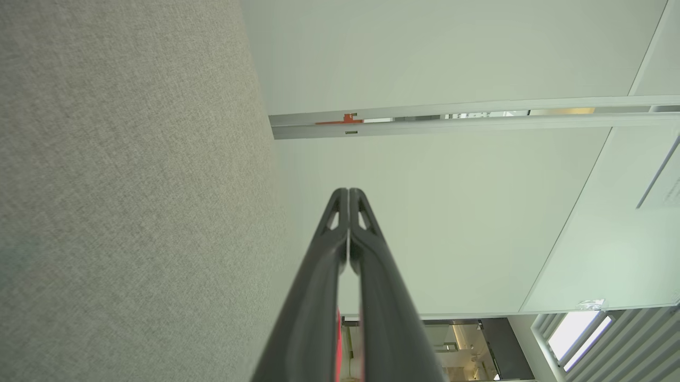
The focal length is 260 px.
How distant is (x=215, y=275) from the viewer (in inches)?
9.57

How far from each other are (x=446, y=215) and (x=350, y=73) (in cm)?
57.6

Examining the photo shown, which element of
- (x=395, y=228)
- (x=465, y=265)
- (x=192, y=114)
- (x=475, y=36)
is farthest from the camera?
(x=465, y=265)

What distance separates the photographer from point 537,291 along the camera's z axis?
107.4cm

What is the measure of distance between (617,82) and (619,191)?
1.288 ft

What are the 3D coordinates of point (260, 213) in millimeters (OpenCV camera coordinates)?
(-109, 42, 349)

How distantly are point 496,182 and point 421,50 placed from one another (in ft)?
1.57

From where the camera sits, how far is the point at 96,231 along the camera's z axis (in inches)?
5.46

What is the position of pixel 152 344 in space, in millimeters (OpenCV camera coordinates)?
(-132, 114, 174)

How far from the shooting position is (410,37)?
0.61 meters

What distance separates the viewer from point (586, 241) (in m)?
0.92

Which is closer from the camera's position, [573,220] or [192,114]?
[192,114]

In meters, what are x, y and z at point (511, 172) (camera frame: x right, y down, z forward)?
(0.527, -0.031, 0.790)

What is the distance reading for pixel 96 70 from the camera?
139 mm

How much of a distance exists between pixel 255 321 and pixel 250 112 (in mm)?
267

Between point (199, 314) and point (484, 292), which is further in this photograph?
point (484, 292)

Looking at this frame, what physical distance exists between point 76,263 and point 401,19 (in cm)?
68.3

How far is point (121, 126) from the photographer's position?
6.08 inches

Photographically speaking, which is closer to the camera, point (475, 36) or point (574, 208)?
point (475, 36)

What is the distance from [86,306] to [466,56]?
0.76 meters

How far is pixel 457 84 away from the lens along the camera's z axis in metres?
0.66

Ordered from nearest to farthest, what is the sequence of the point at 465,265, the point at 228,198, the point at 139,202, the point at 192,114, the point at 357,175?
the point at 139,202 → the point at 192,114 → the point at 228,198 → the point at 357,175 → the point at 465,265

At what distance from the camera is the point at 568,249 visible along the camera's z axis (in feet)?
3.10
